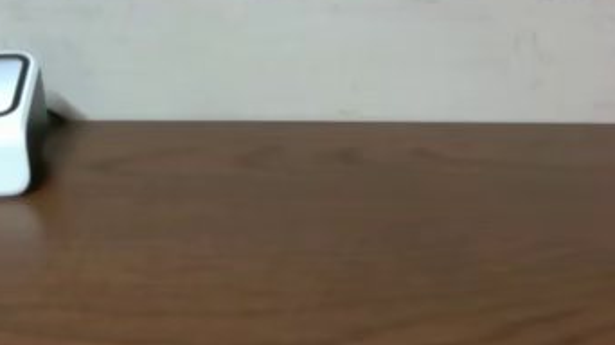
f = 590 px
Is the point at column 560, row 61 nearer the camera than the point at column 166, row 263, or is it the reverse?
The point at column 166, row 263.

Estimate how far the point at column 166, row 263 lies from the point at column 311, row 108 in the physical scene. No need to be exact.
281 millimetres.

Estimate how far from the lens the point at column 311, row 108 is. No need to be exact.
616 millimetres.

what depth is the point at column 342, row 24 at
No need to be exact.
580 millimetres.

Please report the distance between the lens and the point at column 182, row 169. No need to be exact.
509 millimetres.

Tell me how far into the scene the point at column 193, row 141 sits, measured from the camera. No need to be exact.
560 millimetres.

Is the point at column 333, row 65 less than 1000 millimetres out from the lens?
Yes.

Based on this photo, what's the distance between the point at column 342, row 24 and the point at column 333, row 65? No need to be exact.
41 millimetres.

